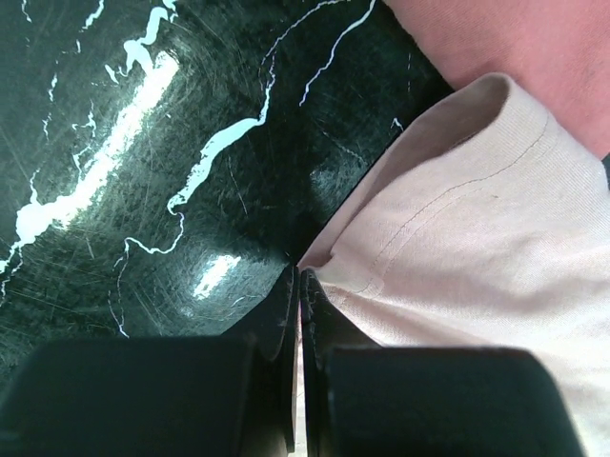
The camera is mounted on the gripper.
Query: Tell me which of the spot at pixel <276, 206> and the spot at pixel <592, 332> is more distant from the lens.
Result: the spot at pixel <592, 332>
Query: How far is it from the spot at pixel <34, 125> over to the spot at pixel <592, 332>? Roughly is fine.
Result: about 26 cm
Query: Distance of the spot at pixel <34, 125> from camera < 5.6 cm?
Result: nope
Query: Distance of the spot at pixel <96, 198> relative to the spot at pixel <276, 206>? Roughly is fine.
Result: about 7 cm
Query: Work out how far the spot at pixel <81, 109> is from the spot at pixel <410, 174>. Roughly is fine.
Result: about 12 cm
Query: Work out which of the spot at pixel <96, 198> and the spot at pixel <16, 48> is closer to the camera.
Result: the spot at pixel <16, 48>
